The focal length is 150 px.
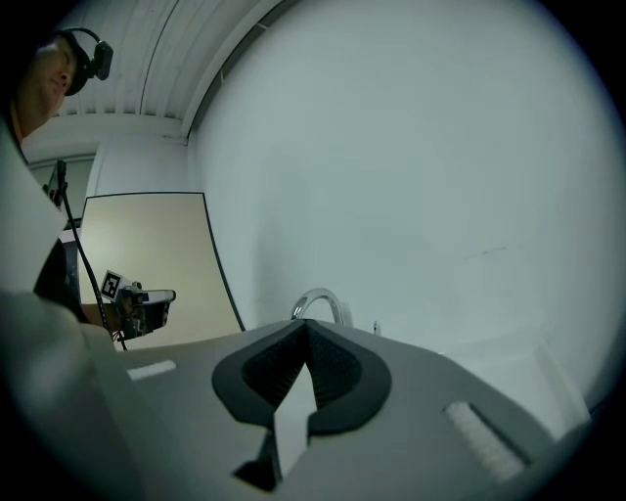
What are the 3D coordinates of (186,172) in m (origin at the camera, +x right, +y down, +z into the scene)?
(-1.295, -0.807, 1.199)

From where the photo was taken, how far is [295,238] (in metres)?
0.489

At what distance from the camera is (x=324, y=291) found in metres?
0.319

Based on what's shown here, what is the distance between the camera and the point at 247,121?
1.934ft

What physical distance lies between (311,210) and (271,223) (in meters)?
0.192

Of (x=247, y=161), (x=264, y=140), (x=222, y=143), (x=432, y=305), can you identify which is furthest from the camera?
(x=222, y=143)

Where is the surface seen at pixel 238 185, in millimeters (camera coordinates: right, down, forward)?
(-360, -324, 680)

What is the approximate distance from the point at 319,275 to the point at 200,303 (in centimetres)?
77.9

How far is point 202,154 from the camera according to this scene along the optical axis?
1015mm

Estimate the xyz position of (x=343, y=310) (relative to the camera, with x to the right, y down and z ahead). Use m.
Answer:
(0.103, 0.181, 0.409)

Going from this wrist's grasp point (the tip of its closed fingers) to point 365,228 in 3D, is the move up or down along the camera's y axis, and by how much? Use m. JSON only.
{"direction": "up", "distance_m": 0.103}

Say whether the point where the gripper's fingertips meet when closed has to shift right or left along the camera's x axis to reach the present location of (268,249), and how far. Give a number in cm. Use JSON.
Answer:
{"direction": "left", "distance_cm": 15.6}

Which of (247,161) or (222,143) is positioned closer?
(247,161)

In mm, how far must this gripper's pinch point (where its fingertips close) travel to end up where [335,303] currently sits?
244

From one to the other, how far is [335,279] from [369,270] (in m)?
0.101

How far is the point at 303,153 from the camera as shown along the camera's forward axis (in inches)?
16.69

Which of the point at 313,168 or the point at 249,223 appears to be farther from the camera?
the point at 249,223

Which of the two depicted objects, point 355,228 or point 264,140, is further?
point 264,140

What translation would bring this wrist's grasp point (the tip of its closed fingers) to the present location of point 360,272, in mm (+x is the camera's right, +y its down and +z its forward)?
(141, 8, 263)

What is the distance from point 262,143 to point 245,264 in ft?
1.887

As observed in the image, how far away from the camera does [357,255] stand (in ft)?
1.213

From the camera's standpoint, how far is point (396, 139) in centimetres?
26.6

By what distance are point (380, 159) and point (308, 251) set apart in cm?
32.5

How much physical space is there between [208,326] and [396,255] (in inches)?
39.22

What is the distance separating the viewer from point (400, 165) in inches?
10.83

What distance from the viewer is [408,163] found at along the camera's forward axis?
10.39 inches

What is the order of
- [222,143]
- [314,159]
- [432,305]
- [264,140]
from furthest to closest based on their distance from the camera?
[222,143] → [264,140] → [314,159] → [432,305]
